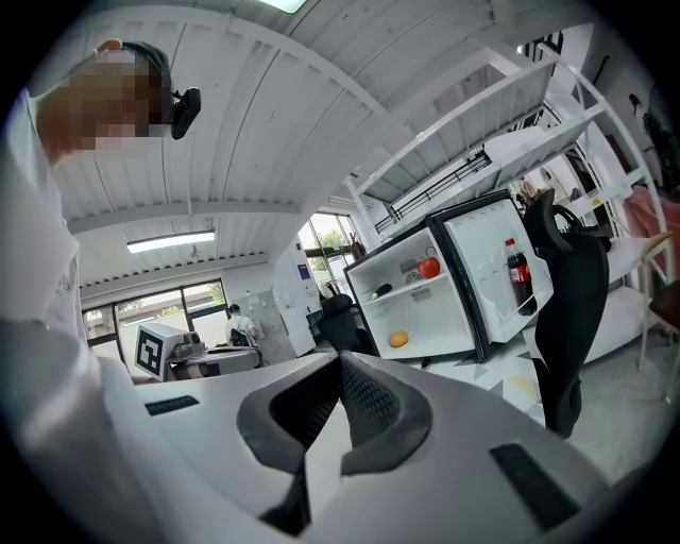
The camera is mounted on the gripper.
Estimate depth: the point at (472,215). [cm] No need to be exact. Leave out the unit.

40

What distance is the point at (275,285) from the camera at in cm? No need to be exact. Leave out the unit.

363

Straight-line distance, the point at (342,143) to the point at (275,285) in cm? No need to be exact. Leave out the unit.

313

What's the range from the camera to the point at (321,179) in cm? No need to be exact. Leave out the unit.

216

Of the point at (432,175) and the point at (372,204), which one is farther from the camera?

point at (372,204)

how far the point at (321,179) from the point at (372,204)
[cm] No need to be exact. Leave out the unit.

327

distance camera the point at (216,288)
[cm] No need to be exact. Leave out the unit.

312

